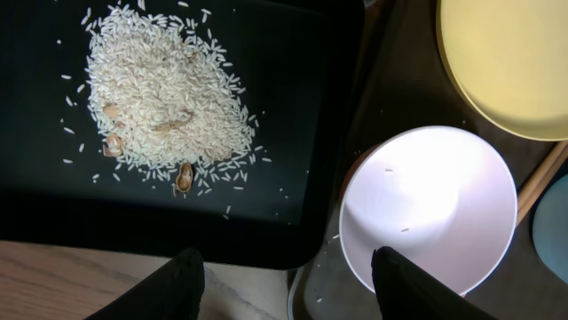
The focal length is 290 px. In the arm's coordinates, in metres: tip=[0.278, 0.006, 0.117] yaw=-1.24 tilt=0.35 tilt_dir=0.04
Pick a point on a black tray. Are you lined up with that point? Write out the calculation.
Black tray: pixel (288, 40)
Going straight down, the gripper lands at: (267, 186)
Error right in the picture ≈ 0.015 m
Error up in the picture ≈ 0.106 m
Picture right, in the arm's axes = (cos(yaw), sin(yaw)) = (cos(-1.24), sin(-1.24)) = (0.325, -0.946)
Picture up, in the arm's axes = (-sin(yaw), cos(yaw)) = (0.946, 0.325)
Move = error right × picture right + error up × picture up = 0.015 × (0.325, -0.946) + 0.106 × (0.946, 0.325) = (0.105, 0.020) m
New position = tip + move = (0.278, 0.006) + (0.105, 0.020) = (0.383, 0.026) m
Distance to move = √(0.105² + 0.020²) = 0.107 m
Lined up (within 0.02 m)? 0.107 ≥ 0.02, so no
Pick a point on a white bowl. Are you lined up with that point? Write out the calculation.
White bowl: pixel (429, 203)
Going straight down, the gripper lands at: (267, 186)
Error right in the picture ≈ 0.129 m
Error up in the picture ≈ -0.015 m
Picture right, in the arm's axes = (cos(yaw), sin(yaw)) = (cos(-1.24), sin(-1.24)) = (0.325, -0.946)
Picture up, in the arm's axes = (-sin(yaw), cos(yaw)) = (0.946, 0.325)
Move = error right × picture right + error up × picture up = 0.129 × (0.325, -0.946) + (-0.015) × (0.946, 0.325) = (0.028, -0.127) m
New position = tip + move = (0.278, 0.006) + (0.028, -0.127) = (0.306, -0.121) m
Distance to move = √(0.028² + (-0.127)²) = 0.130 m
Lined up (within 0.02 m)? 0.130 ≥ 0.02, so no
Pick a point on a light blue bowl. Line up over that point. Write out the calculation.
Light blue bowl: pixel (551, 217)
Going straight down, the gripper lands at: (267, 186)
Error right in the picture ≈ 0.222 m
Error up in the picture ≈ -0.024 m
Picture right, in the arm's axes = (cos(yaw), sin(yaw)) = (cos(-1.24), sin(-1.24)) = (0.325, -0.946)
Picture up, in the arm's axes = (-sin(yaw), cos(yaw)) = (0.946, 0.325)
Move = error right × picture right + error up × picture up = 0.222 × (0.325, -0.946) + (-0.024) × (0.946, 0.325) = (0.049, -0.218) m
New position = tip + move = (0.278, 0.006) + (0.049, -0.218) = (0.327, -0.212) m
Distance to move = √(0.049² + (-0.218)²) = 0.223 m
Already lined up (within 0.02 m)? 0.223 ≥ 0.02, so no
